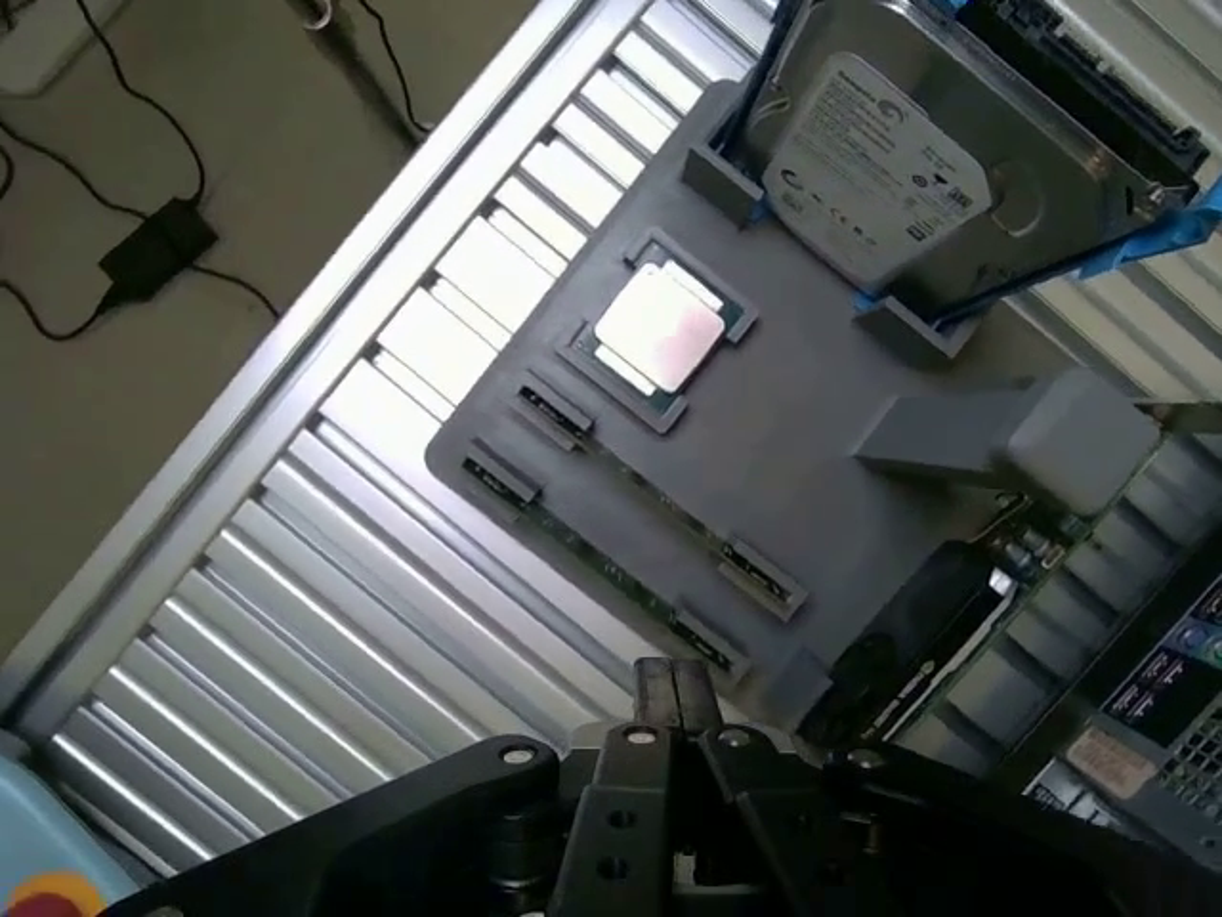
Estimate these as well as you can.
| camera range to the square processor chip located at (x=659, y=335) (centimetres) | 30.2 |
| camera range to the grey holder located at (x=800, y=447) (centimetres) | 31.8 |
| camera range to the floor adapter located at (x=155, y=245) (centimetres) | 115.5 |
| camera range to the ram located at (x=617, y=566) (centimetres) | 32.0 |
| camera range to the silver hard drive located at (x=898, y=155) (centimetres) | 21.4 |
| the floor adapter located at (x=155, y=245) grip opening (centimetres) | 9.5 |
